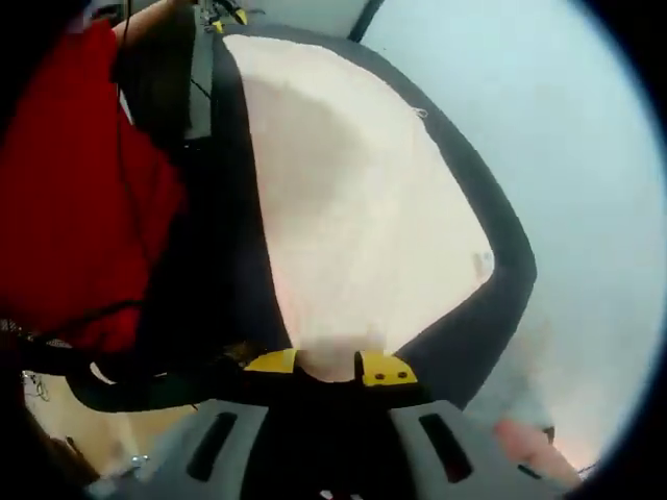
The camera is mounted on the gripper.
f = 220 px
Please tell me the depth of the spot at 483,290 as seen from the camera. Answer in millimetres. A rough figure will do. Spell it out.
Two hundred forty-six millimetres
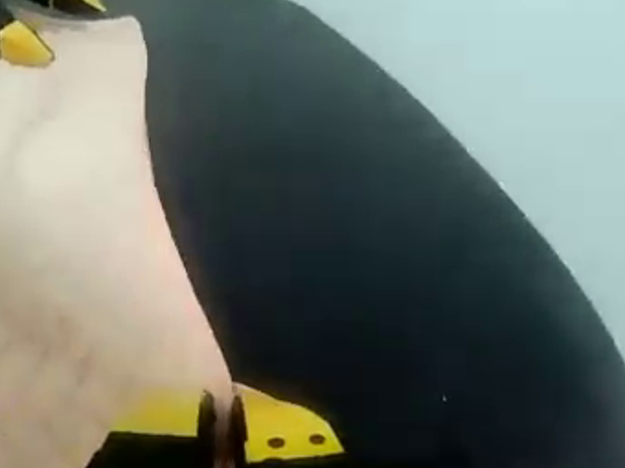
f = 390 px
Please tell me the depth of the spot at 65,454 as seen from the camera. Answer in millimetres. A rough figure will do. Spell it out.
Eighty-seven millimetres
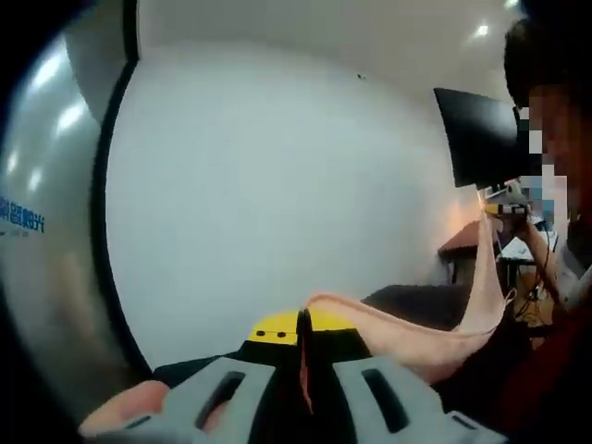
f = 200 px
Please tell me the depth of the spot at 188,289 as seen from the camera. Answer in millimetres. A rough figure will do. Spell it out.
Five hundred eighty-five millimetres
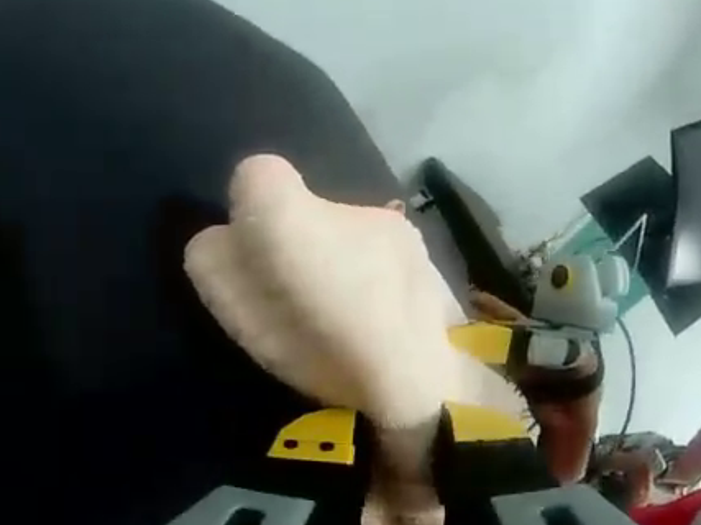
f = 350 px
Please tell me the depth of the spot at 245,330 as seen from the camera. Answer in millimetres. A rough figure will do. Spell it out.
One hundred fifteen millimetres
